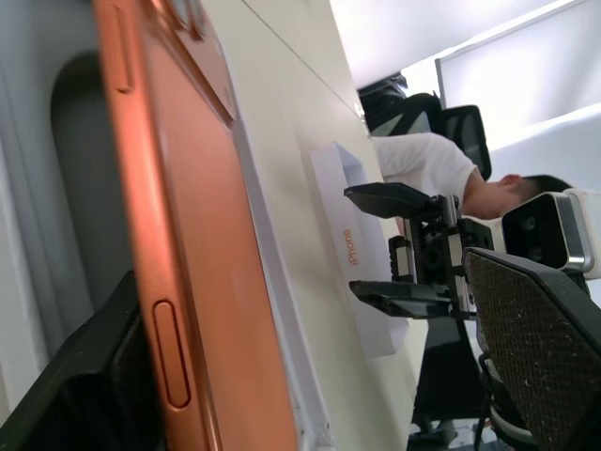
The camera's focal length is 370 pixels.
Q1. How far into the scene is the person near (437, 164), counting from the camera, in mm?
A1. Maybe 954 millimetres.

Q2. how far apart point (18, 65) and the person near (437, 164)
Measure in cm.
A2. They're about 97.2 centimetres apart.

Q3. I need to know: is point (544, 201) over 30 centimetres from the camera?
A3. no

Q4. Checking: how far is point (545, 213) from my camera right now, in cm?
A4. It's 19.9 centimetres away.

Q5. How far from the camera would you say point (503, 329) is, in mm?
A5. The depth is 81 millimetres.

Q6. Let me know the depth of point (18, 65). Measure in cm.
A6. About 8.7 centimetres.

